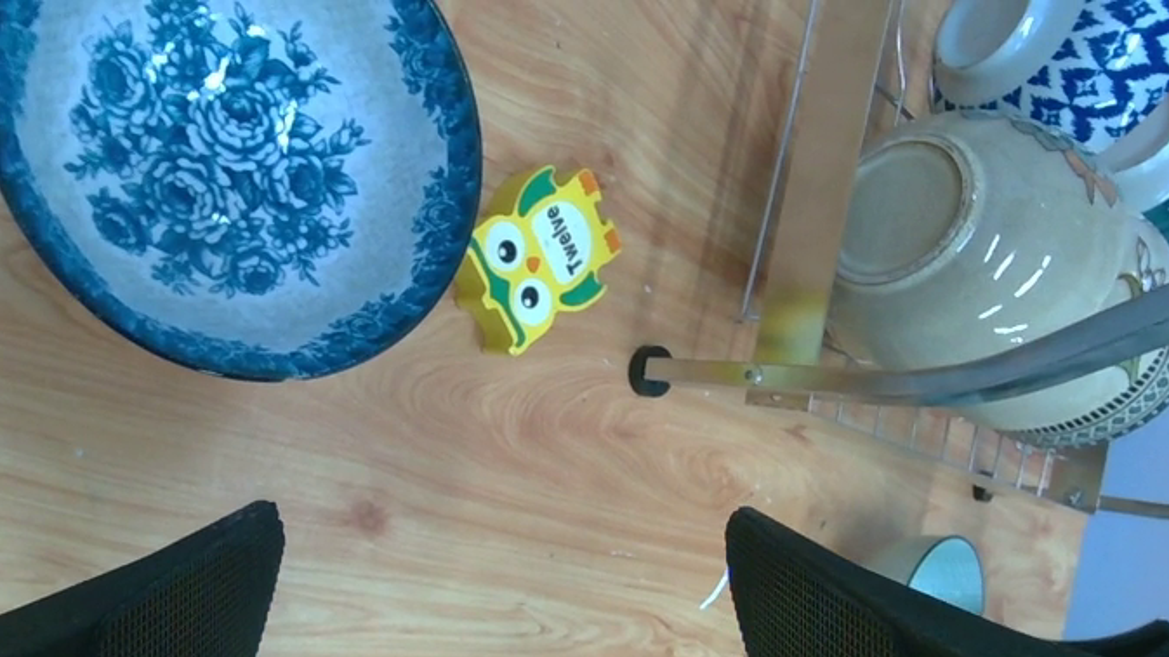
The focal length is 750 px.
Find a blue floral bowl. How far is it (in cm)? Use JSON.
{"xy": [231, 143], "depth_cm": 21.6}
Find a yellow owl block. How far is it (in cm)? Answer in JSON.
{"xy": [542, 244], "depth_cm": 27.5}
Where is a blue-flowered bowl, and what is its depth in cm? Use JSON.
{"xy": [1076, 65], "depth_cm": 31.0}
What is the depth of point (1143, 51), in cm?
30.2
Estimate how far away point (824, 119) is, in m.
0.298
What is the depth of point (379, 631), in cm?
27.5
